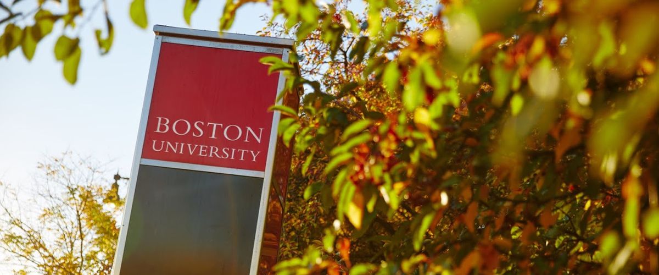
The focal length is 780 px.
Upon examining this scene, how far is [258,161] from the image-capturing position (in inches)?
203

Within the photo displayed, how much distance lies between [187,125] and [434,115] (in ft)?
12.2

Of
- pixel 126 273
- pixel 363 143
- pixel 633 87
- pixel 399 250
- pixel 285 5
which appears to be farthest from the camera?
pixel 126 273

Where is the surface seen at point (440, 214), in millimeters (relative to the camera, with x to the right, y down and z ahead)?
(273, 189, 1915)

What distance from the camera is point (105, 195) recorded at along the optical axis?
16078 millimetres

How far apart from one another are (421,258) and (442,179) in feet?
1.08

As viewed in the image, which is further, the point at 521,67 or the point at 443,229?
the point at 443,229

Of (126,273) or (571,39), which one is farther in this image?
(126,273)

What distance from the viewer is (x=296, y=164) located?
10836 mm

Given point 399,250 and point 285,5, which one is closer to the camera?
point 285,5

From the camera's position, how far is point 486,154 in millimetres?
2201

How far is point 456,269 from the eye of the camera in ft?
5.77

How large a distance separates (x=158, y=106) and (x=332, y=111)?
325cm

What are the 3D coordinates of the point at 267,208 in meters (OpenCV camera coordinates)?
(-0.42, 0.47, 5.20)

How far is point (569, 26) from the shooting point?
1.12 meters

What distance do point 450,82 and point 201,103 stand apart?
12.5 ft

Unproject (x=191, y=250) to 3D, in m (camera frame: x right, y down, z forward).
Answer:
(-0.91, 0.74, 5.14)

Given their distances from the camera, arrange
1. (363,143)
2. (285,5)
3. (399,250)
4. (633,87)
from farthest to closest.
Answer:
(399,250), (633,87), (363,143), (285,5)

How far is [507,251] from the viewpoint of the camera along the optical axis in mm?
2094

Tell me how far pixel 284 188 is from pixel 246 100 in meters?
1.34

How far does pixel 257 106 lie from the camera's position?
5.25 meters

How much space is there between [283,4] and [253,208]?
12.5 ft

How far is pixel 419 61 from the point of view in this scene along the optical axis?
140 centimetres
